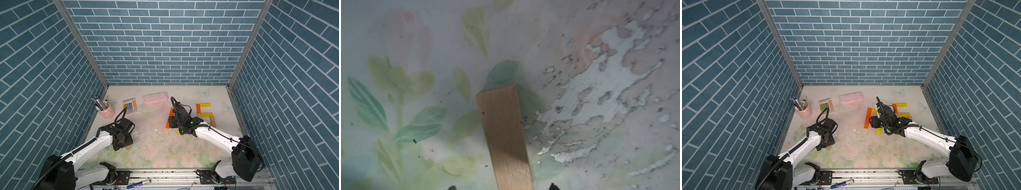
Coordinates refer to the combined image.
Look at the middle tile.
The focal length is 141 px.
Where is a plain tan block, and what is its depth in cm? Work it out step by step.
Position in the image: (504, 143)
Endpoints: (488, 147), (524, 140)
Apparent span = sqrt((524 - 488)^2 + (147 - 140)^2) = 37 px
Real span: about 2.8 cm
Distance = focal length * real span / apparent span = 141 * 2.8 / 37 = 10.7 cm
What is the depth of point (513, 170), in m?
0.110
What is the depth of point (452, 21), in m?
0.101
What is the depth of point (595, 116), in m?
0.111
